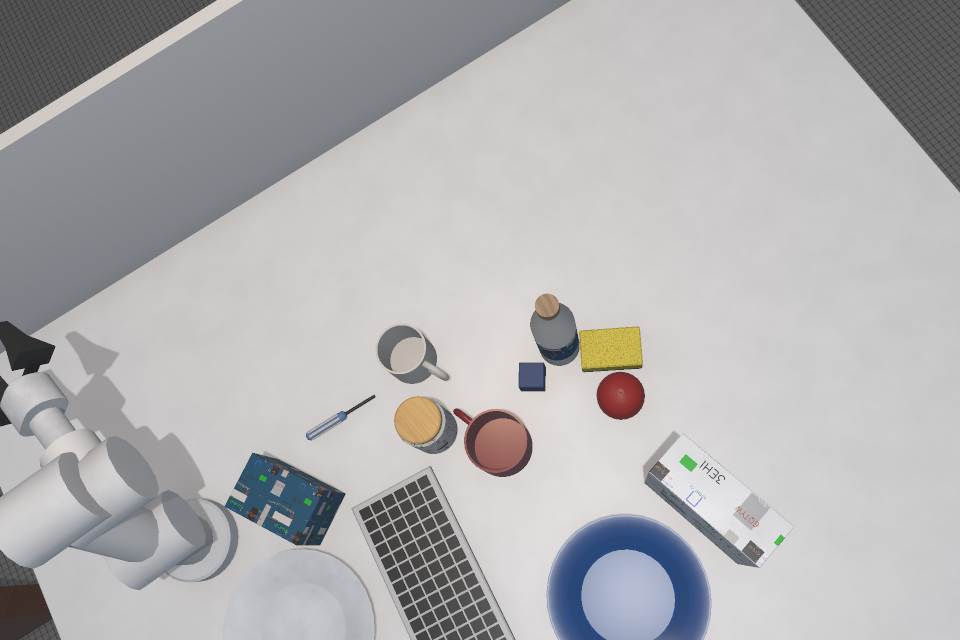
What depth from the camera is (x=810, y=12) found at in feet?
7.050

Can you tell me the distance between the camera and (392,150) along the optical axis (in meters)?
1.417

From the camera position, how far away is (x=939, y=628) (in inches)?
44.41

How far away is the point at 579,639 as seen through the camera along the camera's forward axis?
1180 mm

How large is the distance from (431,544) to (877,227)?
78.8cm

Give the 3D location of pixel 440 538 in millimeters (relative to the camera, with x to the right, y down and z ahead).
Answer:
(-56, 309, 1236)

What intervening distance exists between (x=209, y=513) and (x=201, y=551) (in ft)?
0.196

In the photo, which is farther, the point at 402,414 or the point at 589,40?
the point at 589,40

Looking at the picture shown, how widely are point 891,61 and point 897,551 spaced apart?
137.8cm

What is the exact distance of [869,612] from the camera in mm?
1145

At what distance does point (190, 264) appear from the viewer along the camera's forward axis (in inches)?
56.01

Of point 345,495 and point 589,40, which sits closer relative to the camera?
point 345,495

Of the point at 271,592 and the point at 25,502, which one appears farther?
the point at 271,592

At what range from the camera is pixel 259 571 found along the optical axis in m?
1.260

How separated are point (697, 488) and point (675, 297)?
0.351 metres

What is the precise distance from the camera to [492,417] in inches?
49.52

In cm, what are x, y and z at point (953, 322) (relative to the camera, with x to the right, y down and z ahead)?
(65.9, 0.3, 121.8)

